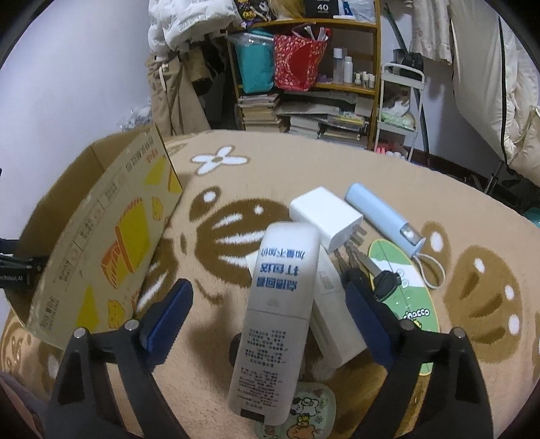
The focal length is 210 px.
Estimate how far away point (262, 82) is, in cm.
79.2
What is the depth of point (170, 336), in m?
0.07
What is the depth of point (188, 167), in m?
0.33
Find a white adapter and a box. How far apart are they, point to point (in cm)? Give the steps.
White adapter: pixel (319, 208), depth ~ 20.7 cm
Box: pixel (100, 223), depth ~ 13.3 cm
Gap in the image plane ~ 19.4 cm
Depth gap = 20.7 - 13.3 = 7.4 cm
Straight-line distance = sqrt(gap in the image plane**2 + depth gap**2) = sqrt(19.4**2 + 7.4**2) = 20.8 cm
